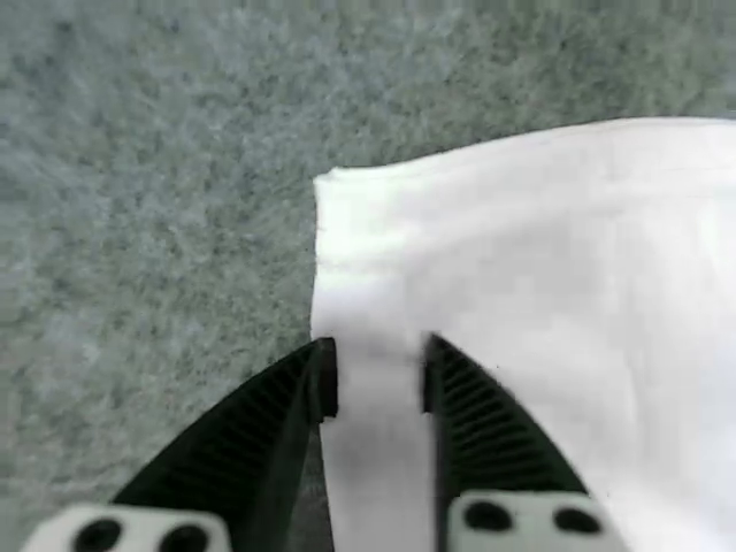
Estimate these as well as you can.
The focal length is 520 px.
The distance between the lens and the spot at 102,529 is 7 centimeters.
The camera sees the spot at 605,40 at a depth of 13 centimeters.
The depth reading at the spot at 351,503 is 13 centimeters.
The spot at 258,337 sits 13 centimeters from the camera.
